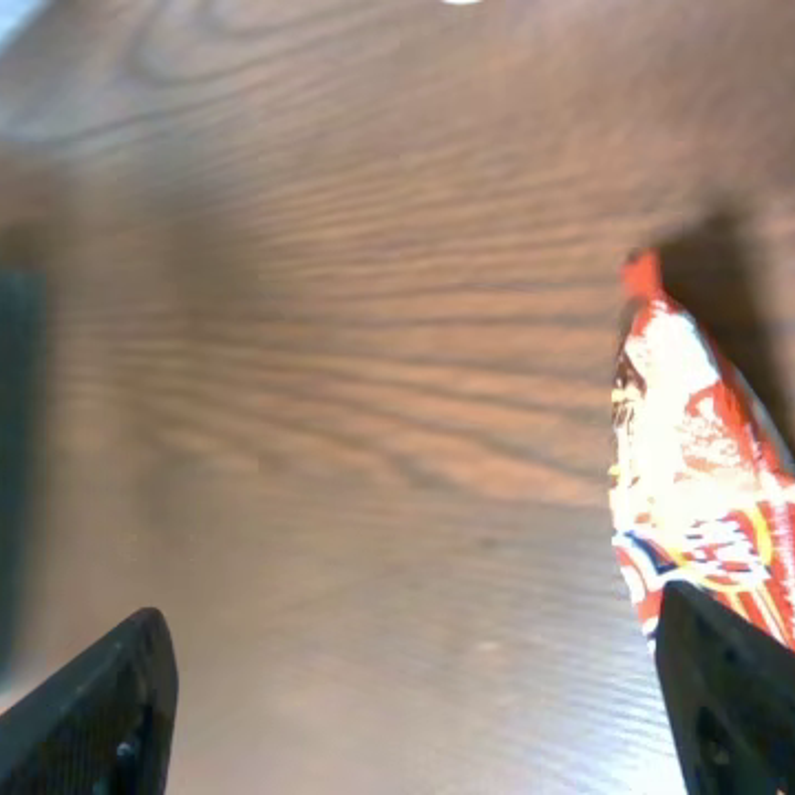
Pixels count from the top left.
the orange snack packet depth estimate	186 millimeters
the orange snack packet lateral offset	83 millimeters right
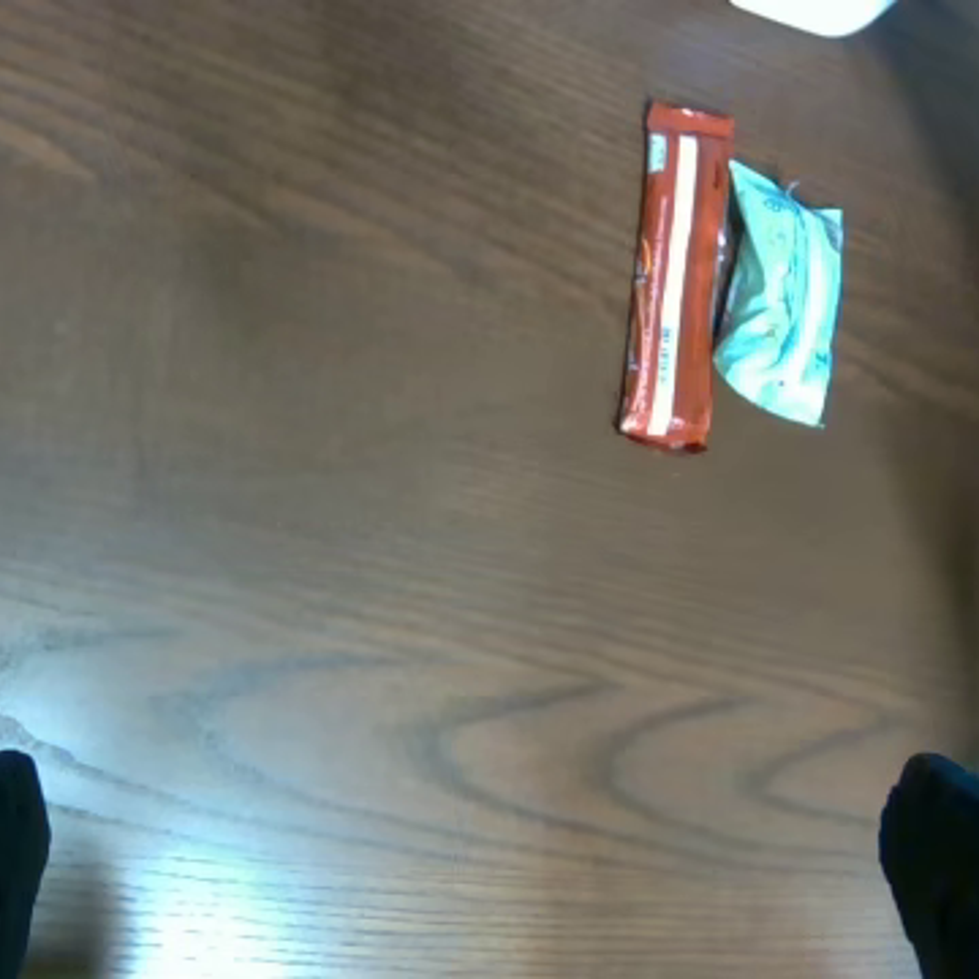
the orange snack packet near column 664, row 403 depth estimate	443 millimeters
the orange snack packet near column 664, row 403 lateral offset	104 millimeters right
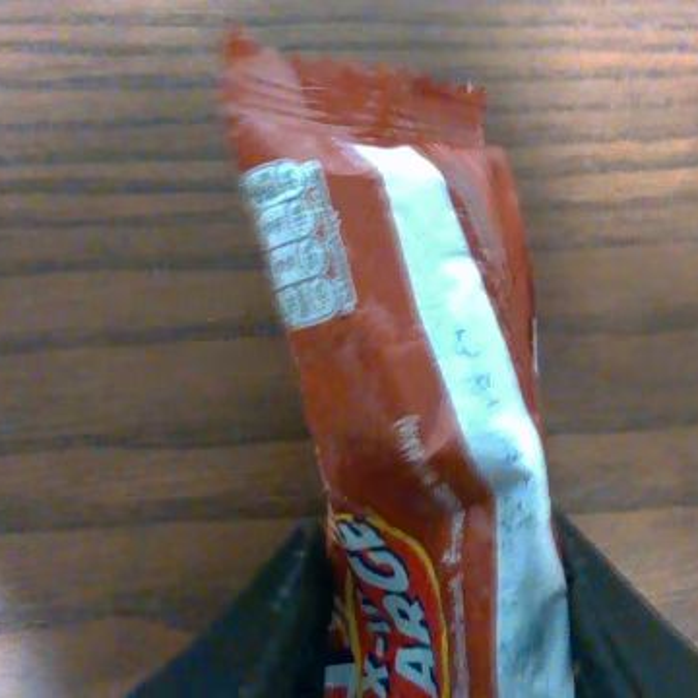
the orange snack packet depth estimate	75 millimeters
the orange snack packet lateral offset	5 millimeters left
